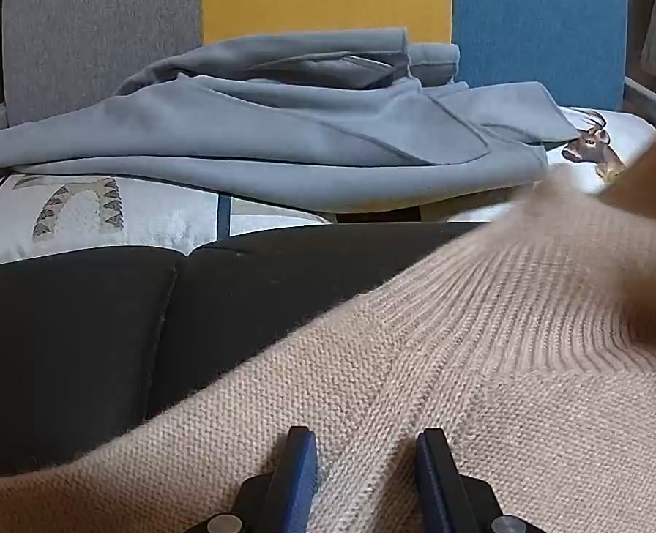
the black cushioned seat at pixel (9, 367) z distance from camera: 6 inches
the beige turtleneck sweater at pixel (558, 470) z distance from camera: 4 inches
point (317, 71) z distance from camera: 21 inches
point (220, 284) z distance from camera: 8 inches
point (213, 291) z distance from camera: 7 inches
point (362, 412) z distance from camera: 5 inches
